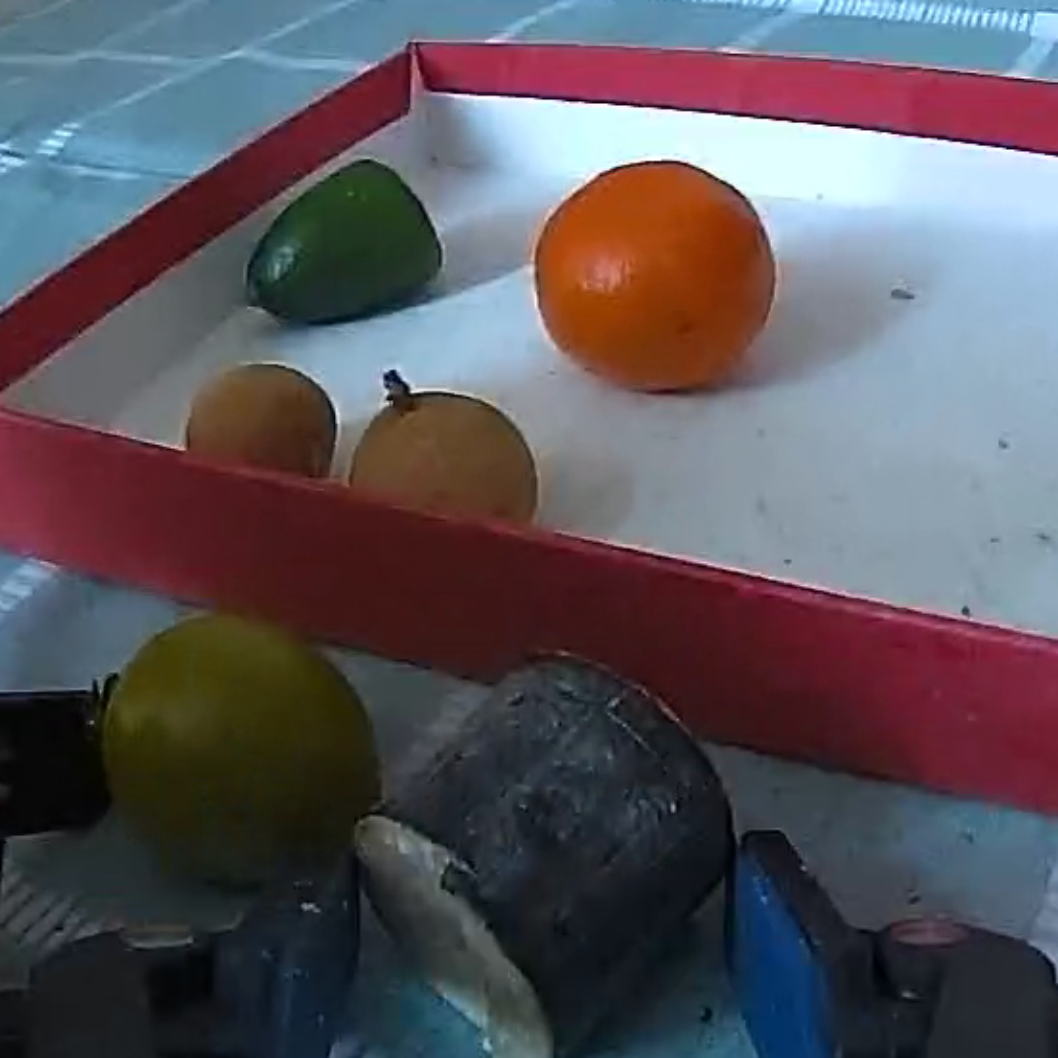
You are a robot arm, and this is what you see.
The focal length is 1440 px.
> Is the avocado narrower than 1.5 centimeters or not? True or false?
false
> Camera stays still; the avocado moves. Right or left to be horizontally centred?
right
